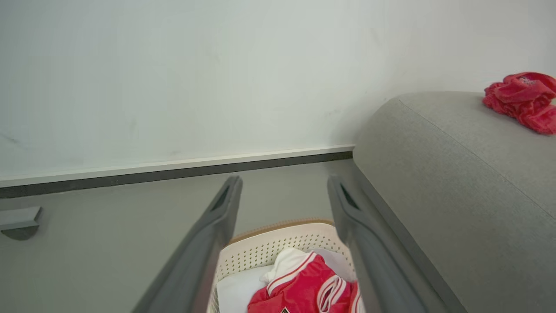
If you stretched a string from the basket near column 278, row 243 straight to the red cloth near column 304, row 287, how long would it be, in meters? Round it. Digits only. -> 0.10
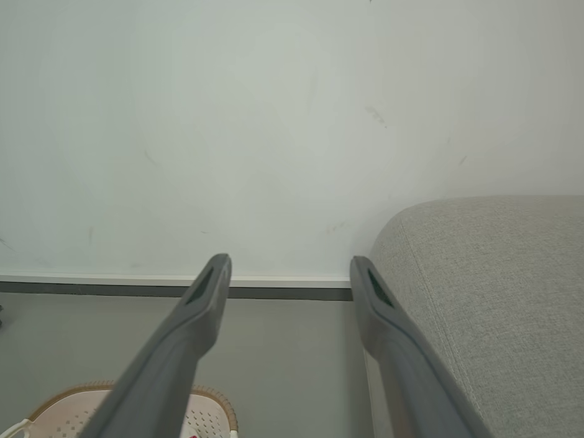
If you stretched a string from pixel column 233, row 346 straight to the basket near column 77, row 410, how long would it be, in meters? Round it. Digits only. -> 0.29
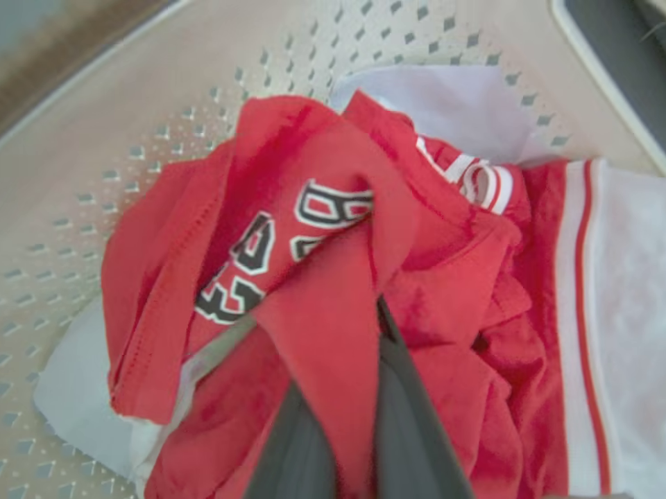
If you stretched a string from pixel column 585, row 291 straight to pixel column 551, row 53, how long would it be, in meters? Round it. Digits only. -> 0.10
